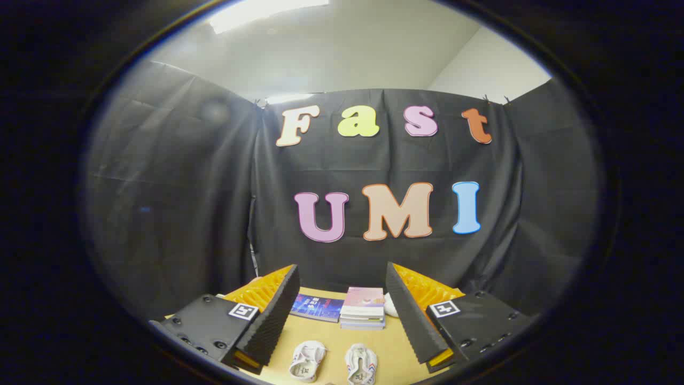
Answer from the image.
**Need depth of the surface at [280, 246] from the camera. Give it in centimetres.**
98 cm

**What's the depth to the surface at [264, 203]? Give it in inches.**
39 in

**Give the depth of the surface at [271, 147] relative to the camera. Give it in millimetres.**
1009 mm

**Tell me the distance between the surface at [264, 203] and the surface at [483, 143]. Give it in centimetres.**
141 cm

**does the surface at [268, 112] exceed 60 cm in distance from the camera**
yes

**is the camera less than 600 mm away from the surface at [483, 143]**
no

